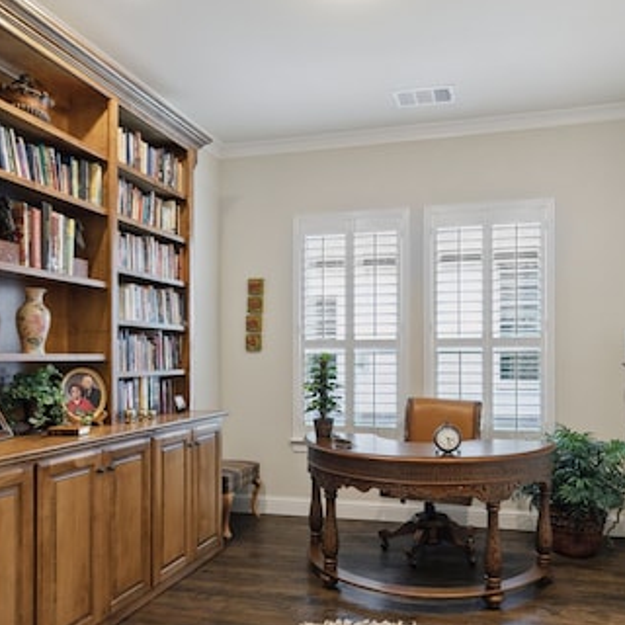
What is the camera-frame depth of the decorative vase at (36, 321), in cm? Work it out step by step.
Edge pixels: (33, 287), (33, 354)
True size parallel to the image plane ≈ 32.0 cm
Size in the image = 354 - 287 = 67 px
Focal length ≈ 580 px
Depth = focal length × true size / size in the image = 580 × 32.0 / 67 = 277.0 cm
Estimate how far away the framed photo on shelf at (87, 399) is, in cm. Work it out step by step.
Edge pixels: (84, 367), (84, 423)
True size parallel to the image plane ≈ 29.1 cm
Size in the image = 423 - 367 = 56 px
Depth = focal length × true size / size in the image = 580 × 29.1 / 56 = 301.4 cm
